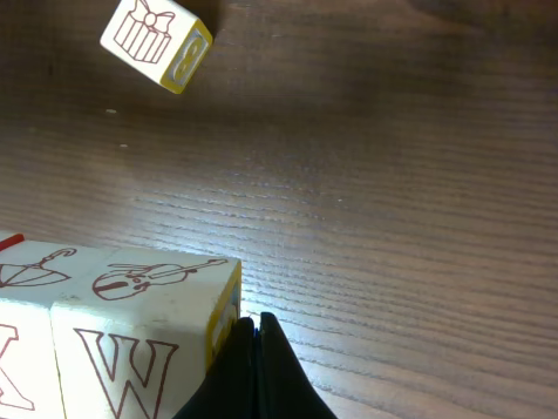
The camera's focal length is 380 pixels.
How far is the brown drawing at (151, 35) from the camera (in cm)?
14.9
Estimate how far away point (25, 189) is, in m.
0.199
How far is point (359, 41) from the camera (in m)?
0.166
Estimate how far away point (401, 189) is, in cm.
17.1
